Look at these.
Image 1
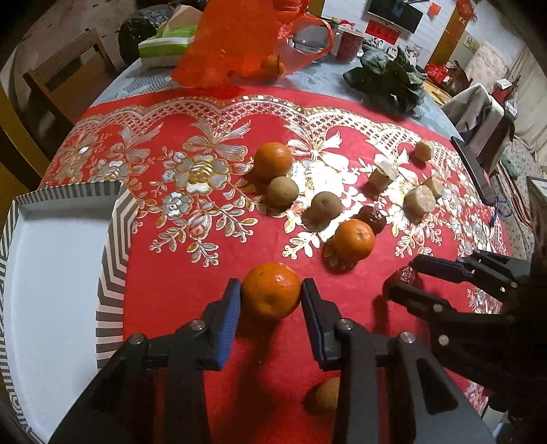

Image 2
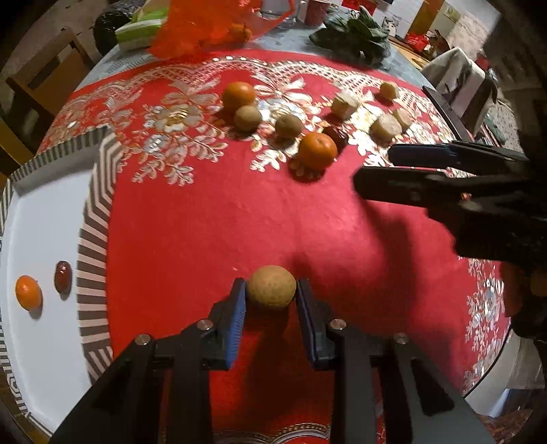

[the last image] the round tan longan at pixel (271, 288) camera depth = 104 mm
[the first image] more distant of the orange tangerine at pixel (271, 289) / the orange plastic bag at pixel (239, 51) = the orange plastic bag
